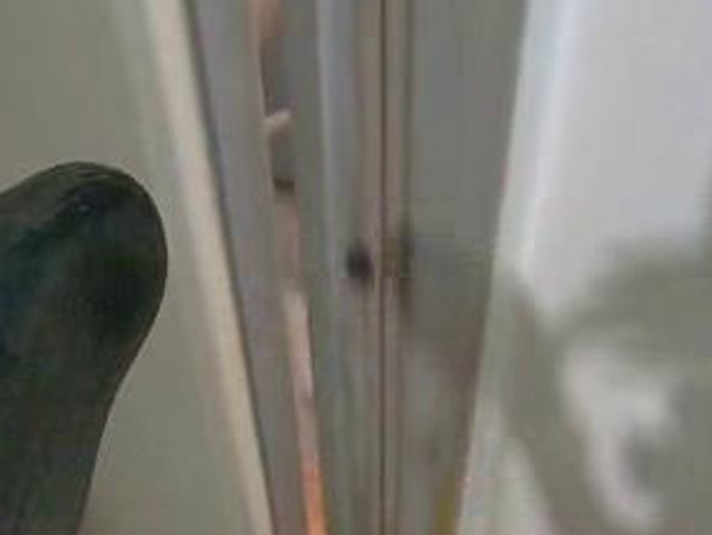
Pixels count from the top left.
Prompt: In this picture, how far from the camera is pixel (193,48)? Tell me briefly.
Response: Approximately 19.5 centimeters.

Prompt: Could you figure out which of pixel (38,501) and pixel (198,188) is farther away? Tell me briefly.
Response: I'd go with pixel (198,188).

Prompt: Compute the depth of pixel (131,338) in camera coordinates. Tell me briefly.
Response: Somewhere near 9.7 centimeters.

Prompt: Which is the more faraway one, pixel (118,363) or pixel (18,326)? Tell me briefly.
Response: Pixel (118,363) is further.

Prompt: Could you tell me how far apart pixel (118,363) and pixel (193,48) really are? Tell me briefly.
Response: It comes to 11.4 centimeters.

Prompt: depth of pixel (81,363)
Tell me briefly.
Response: It's 8.2 centimeters away.

